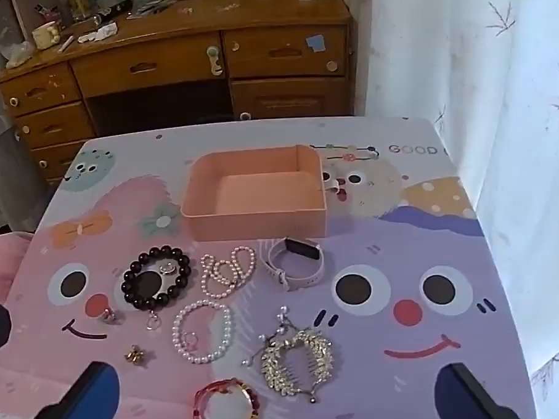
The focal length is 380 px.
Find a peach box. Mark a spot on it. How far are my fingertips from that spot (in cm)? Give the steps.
Where the fingertips would meet: pixel (280, 359), depth ~ 12.9 cm
Peach box: pixel (256, 194), depth ~ 51.8 cm
Forward = object depth - fingertip depth = 51.8 - 12.9 = 38.9 cm
Right of the fingertips ~ -2.9 cm
Down from the fingertips ~ -12.1 cm
Total distance = sqrt(forward**2 + right**2 + down**2) = sqrt(38.9**2 + (-2.9)**2 + (-12.1)**2) = 40.8 cm
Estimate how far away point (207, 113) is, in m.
1.366
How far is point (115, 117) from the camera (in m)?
1.210
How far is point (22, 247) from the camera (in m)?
0.707
